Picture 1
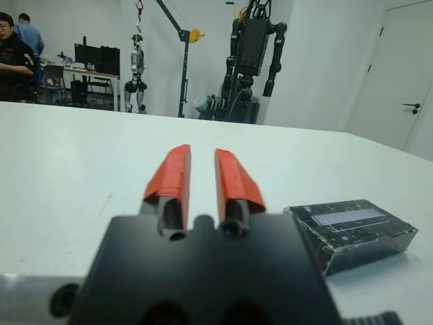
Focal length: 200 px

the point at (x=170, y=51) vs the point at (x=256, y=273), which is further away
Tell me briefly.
Looks like the point at (x=170, y=51).
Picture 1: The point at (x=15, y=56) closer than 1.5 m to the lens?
no
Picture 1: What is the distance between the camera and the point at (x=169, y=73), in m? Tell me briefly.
2.54 m.
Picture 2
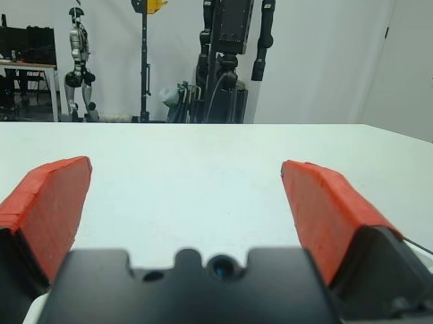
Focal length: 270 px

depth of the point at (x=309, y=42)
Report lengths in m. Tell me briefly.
Roughly 2.33 m from the viewpoint.
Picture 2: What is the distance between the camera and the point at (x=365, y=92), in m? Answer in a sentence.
Its depth is about 2.72 m.
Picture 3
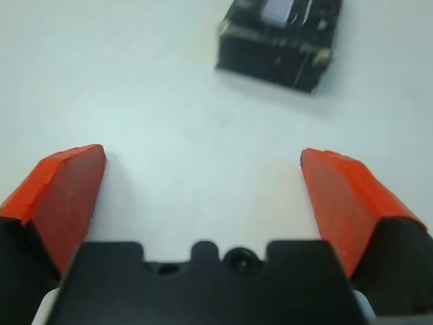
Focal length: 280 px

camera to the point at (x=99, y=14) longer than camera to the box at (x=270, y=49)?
yes
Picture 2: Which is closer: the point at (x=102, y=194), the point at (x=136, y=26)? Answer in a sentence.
It's the point at (x=102, y=194).
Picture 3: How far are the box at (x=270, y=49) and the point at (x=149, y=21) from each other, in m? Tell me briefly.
Just about 0.08 m.
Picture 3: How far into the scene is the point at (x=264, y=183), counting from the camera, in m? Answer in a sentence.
That's 0.12 m.
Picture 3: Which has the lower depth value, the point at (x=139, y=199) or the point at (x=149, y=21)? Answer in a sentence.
The point at (x=139, y=199) is in front.
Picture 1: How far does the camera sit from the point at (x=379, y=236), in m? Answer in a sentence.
It's 0.17 m away.
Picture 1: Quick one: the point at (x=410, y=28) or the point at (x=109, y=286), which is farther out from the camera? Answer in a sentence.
The farther one is the point at (x=410, y=28).
